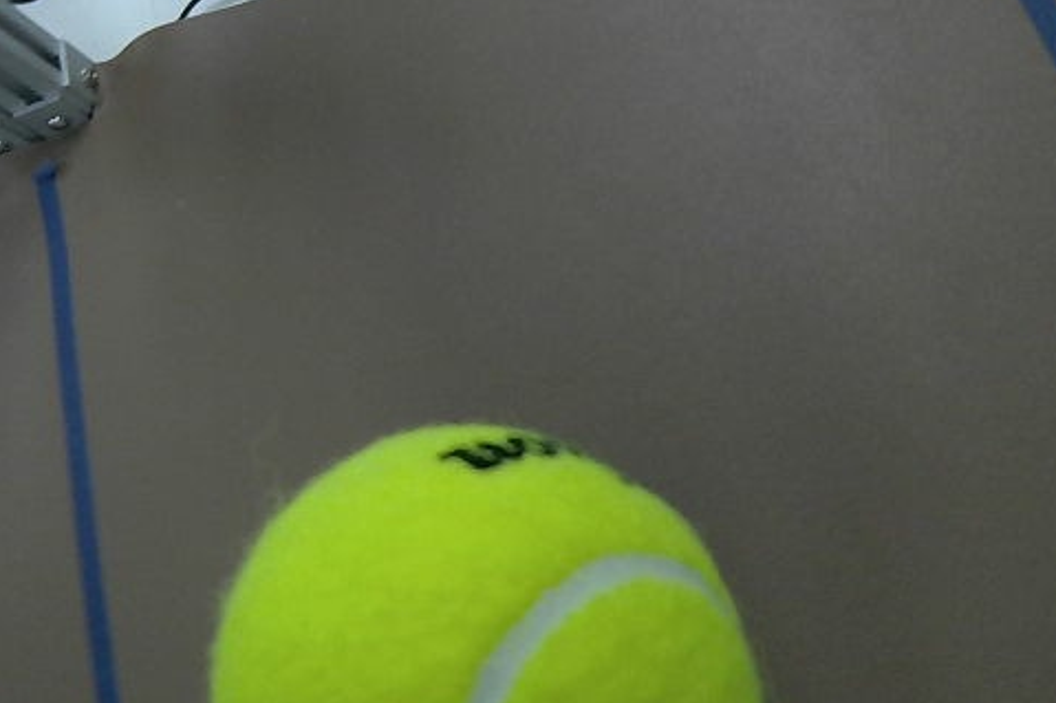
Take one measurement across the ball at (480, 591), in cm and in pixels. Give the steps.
Real span ~ 6.1 cm
Edge pixels: (230, 591), (726, 591)
Span in the image = 726 - 230 = 496 px
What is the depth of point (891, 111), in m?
0.354
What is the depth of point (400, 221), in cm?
40.6
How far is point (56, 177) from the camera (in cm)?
47.3
